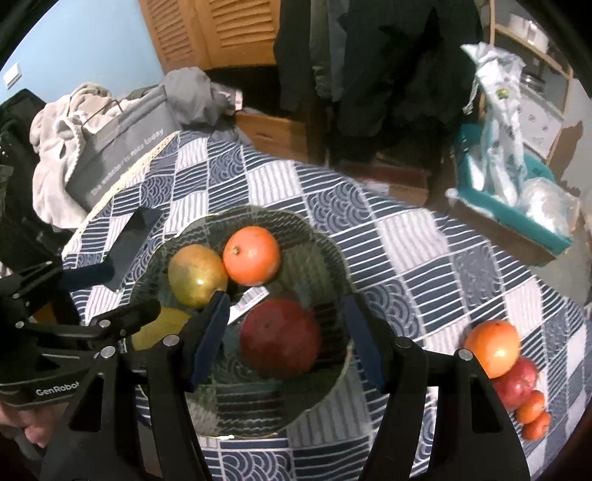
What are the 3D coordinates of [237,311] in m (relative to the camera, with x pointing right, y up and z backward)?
(-0.054, -0.080, -0.241)

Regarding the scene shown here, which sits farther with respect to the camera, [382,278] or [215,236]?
[215,236]

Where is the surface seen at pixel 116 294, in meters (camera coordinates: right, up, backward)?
(-0.251, -0.082, -0.263)

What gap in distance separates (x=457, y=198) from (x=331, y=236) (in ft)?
0.953

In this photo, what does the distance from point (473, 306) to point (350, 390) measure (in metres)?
0.168

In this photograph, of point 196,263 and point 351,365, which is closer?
point 351,365

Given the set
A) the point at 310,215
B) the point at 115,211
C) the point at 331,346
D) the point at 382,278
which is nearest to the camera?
the point at 331,346

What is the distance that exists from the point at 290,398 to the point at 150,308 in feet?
0.484

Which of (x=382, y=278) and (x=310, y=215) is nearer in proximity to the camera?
(x=382, y=278)

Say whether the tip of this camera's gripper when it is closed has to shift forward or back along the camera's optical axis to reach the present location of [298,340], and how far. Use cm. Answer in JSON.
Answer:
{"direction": "forward", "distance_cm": 3.5}

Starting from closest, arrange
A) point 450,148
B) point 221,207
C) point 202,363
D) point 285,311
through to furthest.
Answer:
point 202,363 < point 285,311 < point 221,207 < point 450,148

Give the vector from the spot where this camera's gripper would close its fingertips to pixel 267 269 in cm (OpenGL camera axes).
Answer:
(-2.0, 0.7, -9.6)

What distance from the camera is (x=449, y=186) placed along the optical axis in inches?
15.39

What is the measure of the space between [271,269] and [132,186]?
35.2cm

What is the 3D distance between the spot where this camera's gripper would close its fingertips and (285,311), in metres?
0.049

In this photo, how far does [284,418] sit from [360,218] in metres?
0.232

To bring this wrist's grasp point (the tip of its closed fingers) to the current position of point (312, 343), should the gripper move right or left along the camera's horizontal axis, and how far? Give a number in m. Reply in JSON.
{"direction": "right", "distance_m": 0.020}

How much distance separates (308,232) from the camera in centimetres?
25.5

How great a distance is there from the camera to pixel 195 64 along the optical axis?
2.143 ft

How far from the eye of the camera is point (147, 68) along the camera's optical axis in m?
0.691

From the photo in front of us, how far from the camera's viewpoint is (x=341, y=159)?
2.357 ft

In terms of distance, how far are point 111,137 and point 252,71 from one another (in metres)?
0.616

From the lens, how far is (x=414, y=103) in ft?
1.293

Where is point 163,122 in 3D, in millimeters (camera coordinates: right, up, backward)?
(-296, 282, -441)

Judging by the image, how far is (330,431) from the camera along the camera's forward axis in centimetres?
14.1

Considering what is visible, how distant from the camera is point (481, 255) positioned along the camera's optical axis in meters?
0.205

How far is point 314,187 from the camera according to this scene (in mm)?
305
